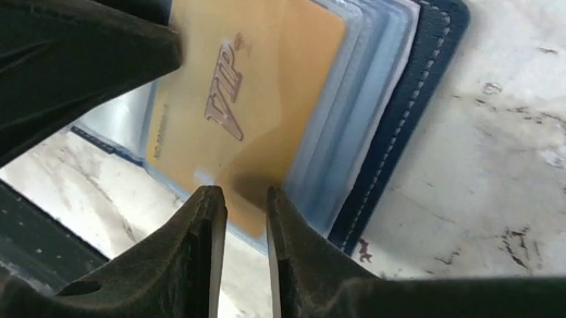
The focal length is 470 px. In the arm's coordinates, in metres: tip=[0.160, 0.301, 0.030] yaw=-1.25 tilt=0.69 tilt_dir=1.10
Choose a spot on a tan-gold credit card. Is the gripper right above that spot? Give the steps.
Tan-gold credit card: pixel (233, 105)
Going straight down, the gripper lands at: (254, 188)
Error right in the image ≈ -0.007 m
Error up in the image ≈ 0.028 m
Image right, in the arm's axes = (cos(yaw), sin(yaw)) = (cos(-1.25), sin(-1.25)) = (0.315, -0.949)
Image up, in the arm's axes = (-sin(yaw), cos(yaw)) = (0.949, 0.315)
Move = error right × image right + error up × image up = -0.007 × (0.315, -0.949) + 0.028 × (0.949, 0.315) = (0.024, 0.015) m
Goal = tip + move = (0.160, 0.301) + (0.024, 0.015) = (0.184, 0.316) m
Length of the move = √(0.024² + 0.015²) = 0.028 m
Lined up (within 0.02 m)? 0.028 ≥ 0.02, so no
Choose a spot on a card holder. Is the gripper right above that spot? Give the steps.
Card holder: pixel (406, 21)
Going straight down, the gripper lands at: (254, 188)
Error right in the image ≈ 0.043 m
Error up in the image ≈ 0.056 m
Image right, in the arm's axes = (cos(yaw), sin(yaw)) = (cos(-1.25), sin(-1.25)) = (0.315, -0.949)
Image up, in the arm's axes = (-sin(yaw), cos(yaw)) = (0.949, 0.315)
Move = error right × image right + error up × image up = 0.043 × (0.315, -0.949) + 0.056 × (0.949, 0.315) = (0.067, -0.023) m
Goal = tip + move = (0.160, 0.301) + (0.067, -0.023) = (0.227, 0.278) m
Length of the move = √(0.067² + (-0.023)²) = 0.071 m
Lined up (within 0.02 m)? 0.071 ≥ 0.02, so no
